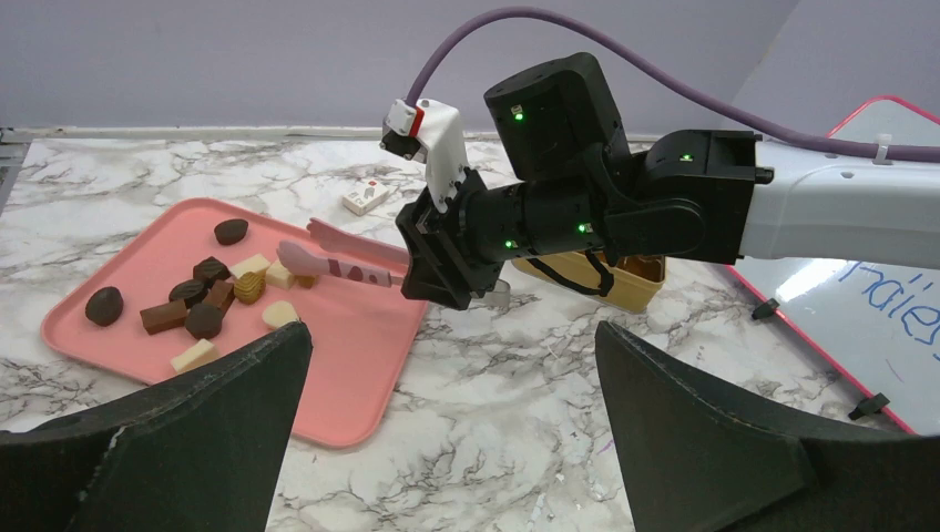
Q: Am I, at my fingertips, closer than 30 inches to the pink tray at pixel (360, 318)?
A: Yes
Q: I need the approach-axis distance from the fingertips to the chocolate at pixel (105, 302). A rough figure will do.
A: About 7 inches
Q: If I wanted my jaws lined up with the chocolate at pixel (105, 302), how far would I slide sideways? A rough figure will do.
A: 13 inches left
